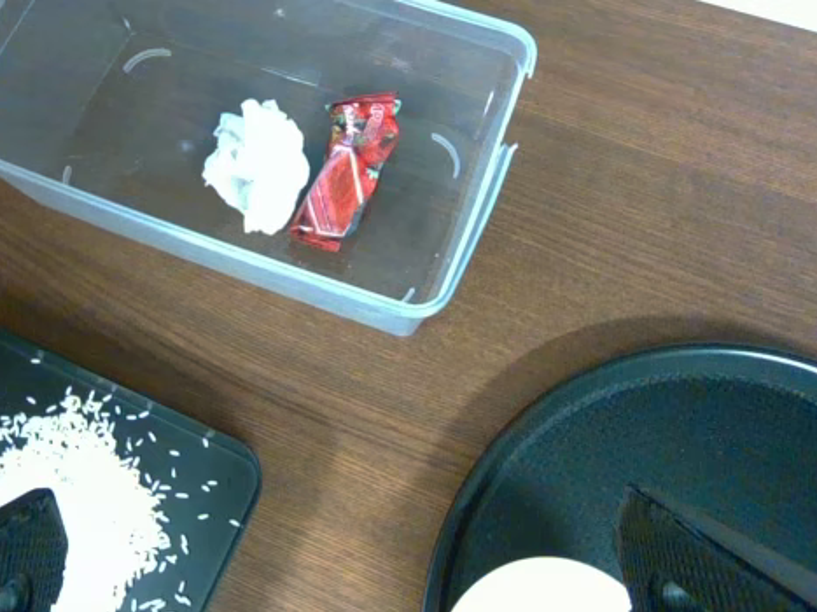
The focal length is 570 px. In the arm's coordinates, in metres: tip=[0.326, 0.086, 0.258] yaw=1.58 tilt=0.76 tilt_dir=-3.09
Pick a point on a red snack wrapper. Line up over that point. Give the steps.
Red snack wrapper: at (364, 114)
Spot straight below the gripper: (357, 500)
Offset right in the image ≈ 0.004 m
Offset up in the image ≈ 0.256 m
Image right, in the arm's axes = (cos(yaw), sin(yaw)) = (cos(1.58), sin(1.58)) = (-0.009, 1.000)
Image up, in the arm's axes = (-sin(yaw), cos(yaw)) = (-1.000, -0.009)
Move = offset right × image right + offset up × image up = 0.004 × (-0.009, 1.000) + 0.256 × (-1.000, -0.009) = (-0.256, 0.002) m
Goal = tip + move = (0.326, 0.086) + (-0.256, 0.002) = (0.070, 0.088) m
Distance to move = √((-0.256)² + 0.002²) = 0.256 m
Lined up before the move (within 0.02 m)? 0.256 ≥ 0.02, so no
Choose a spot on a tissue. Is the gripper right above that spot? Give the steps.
Tissue: at (256, 168)
Spot straight below the gripper: (357, 500)
Offset right in the image ≈ -0.067 m
Offset up in the image ≈ 0.207 m
Image right, in the arm's axes = (cos(yaw), sin(yaw)) = (cos(1.58), sin(1.58)) = (-0.009, 1.000)
Image up, in the arm's axes = (-sin(yaw), cos(yaw)) = (-1.000, -0.009)
Move = offset right × image right + offset up × image up = -0.067 × (-0.009, 1.000) + 0.207 × (-1.000, -0.009) = (-0.206, -0.069) m
Goal = tip + move = (0.326, 0.086) + (-0.206, -0.069) = (0.120, 0.017) m
Distance to move = √((-0.206)² + (-0.069)²) = 0.217 m
Lined up (within 0.02 m)? 0.217 ≥ 0.02, so no
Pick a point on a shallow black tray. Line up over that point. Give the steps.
Shallow black tray: at (740, 429)
Spot straight below the gripper: (357, 500)
Offset right in the image ≈ 0.239 m
Offset up in the image ≈ 0.043 m
Image right, in the arm's axes = (cos(yaw), sin(yaw)) = (cos(1.58), sin(1.58)) = (-0.009, 1.000)
Image up, in the arm's axes = (-sin(yaw), cos(yaw)) = (-1.000, -0.009)
Move = offset right × image right + offset up × image up = 0.239 × (-0.009, 1.000) + 0.043 × (-1.000, -0.009) = (-0.045, 0.239) m
Goal = tip + move = (0.326, 0.086) + (-0.045, 0.239) = (0.281, 0.325) m
Distance to move = √((-0.045)² + 0.239²) = 0.243 m
Lined up before the move (within 0.02 m)? 0.243 ≥ 0.02, so no
